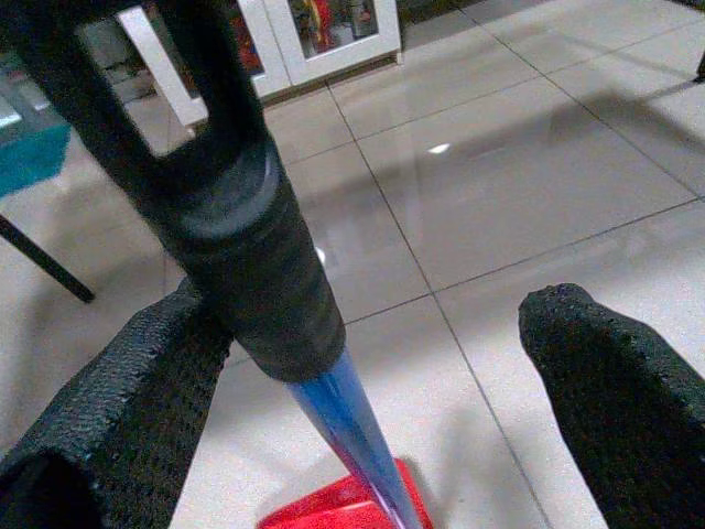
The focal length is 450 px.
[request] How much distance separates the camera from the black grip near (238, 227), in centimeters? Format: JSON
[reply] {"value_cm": 6.2}
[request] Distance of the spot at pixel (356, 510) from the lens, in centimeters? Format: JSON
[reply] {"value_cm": 61.6}
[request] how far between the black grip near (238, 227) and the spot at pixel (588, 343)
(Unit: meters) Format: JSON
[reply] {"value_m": 0.063}
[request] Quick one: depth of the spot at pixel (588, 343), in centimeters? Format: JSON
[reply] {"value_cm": 7.8}
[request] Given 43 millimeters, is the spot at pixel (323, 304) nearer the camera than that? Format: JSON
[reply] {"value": false}
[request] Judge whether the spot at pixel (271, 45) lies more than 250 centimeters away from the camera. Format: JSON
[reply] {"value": false}
